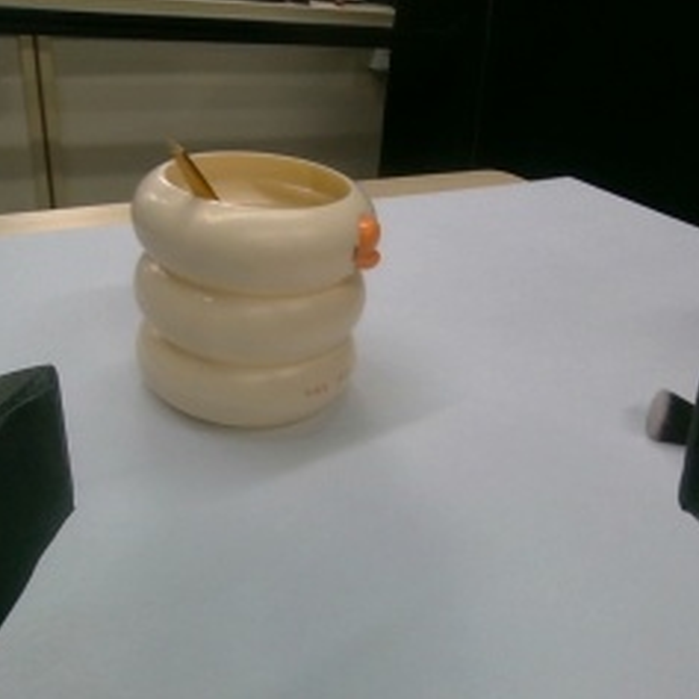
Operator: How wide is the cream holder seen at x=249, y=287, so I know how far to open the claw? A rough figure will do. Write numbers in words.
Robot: Nine centimetres
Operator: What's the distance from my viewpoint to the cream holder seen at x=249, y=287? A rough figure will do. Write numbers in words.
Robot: Twenty-four centimetres
